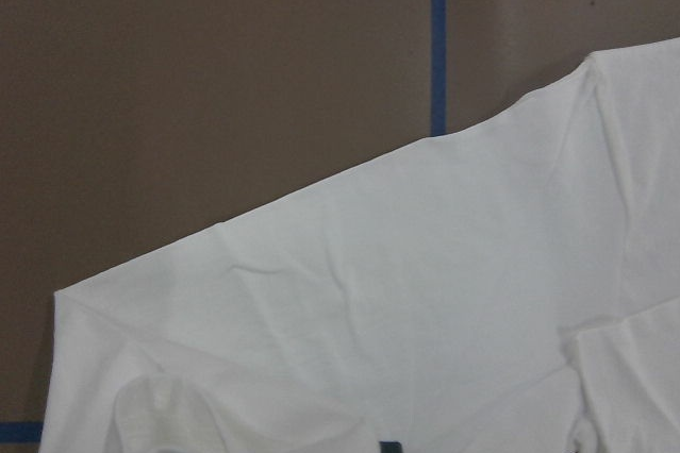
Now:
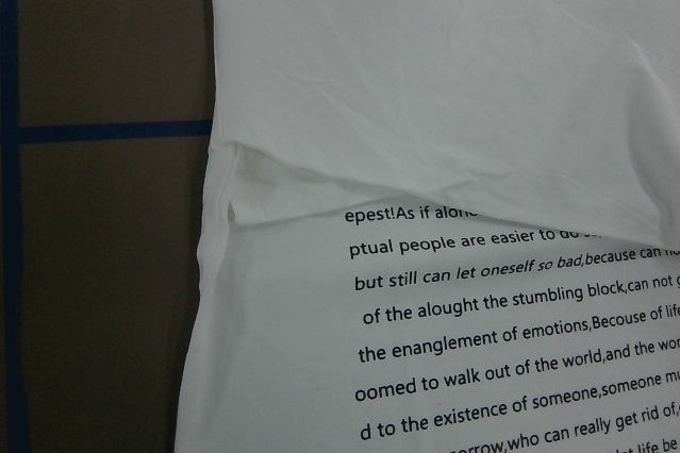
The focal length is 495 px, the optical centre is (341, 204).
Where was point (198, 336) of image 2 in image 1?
out of view
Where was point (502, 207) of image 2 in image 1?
out of view
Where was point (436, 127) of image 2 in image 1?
out of view
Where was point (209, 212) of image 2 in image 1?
out of view
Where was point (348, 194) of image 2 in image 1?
out of view
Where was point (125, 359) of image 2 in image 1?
out of view
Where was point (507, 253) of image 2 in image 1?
out of view
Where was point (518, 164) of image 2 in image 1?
out of view
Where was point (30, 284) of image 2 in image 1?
out of view
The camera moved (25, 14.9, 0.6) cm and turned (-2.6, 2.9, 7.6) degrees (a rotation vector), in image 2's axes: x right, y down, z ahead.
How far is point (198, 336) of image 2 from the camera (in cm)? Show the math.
In image 1: out of view, so can't triangulate
Estimated depth ≈ 28.6 cm
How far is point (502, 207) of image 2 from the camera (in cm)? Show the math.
In image 1: out of view, so can't triangulate
Estimated depth ≈ 34.8 cm
